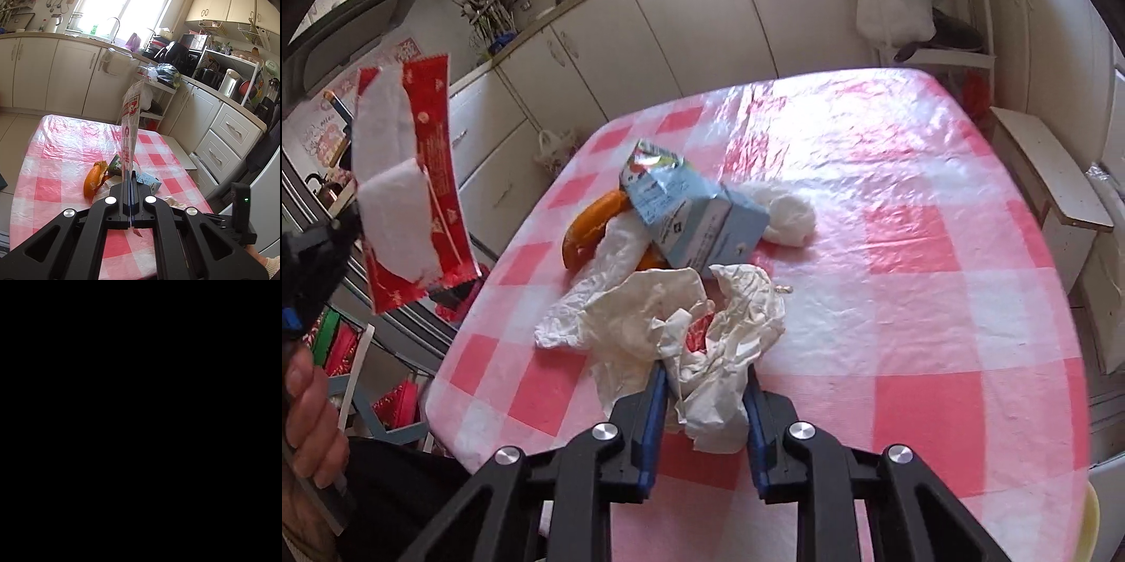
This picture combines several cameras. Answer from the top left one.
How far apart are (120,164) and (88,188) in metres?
0.08

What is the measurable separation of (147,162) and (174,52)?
121.7 centimetres

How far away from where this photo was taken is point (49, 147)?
0.28 metres

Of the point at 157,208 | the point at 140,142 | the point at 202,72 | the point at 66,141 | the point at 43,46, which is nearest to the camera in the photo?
the point at 157,208

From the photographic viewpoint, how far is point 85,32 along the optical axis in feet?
3.54

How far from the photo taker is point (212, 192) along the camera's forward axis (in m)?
0.76

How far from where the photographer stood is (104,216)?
64 mm

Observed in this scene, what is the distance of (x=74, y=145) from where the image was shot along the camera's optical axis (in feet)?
1.11

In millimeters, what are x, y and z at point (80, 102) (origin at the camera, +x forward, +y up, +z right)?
(1068, 341, -531)

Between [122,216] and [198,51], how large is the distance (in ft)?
5.22

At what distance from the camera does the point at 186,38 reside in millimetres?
1288

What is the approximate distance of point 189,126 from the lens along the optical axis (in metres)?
1.03

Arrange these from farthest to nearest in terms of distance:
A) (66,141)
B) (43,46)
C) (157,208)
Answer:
(43,46) > (66,141) > (157,208)

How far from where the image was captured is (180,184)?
391mm

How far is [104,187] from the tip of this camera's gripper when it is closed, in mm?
157

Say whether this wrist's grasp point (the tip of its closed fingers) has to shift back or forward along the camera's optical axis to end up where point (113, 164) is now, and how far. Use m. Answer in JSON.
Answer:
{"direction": "forward", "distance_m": 0.150}

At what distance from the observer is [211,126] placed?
848 millimetres

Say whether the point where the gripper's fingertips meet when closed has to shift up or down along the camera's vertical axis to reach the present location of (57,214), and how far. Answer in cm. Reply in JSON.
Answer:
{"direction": "down", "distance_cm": 9.7}

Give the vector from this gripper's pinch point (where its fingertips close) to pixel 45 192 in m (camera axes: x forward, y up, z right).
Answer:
(0.061, -0.067, -0.165)

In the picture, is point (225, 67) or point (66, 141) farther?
point (225, 67)

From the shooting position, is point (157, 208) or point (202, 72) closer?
point (157, 208)

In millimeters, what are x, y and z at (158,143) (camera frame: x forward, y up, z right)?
(547, -14, 79)

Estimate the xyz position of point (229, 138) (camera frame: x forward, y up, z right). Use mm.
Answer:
(715, 7, 582)

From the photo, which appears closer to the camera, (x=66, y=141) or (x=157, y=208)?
(x=157, y=208)

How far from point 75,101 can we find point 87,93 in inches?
5.34

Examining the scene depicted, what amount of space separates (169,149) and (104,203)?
1.618 ft

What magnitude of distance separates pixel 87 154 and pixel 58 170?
102 millimetres
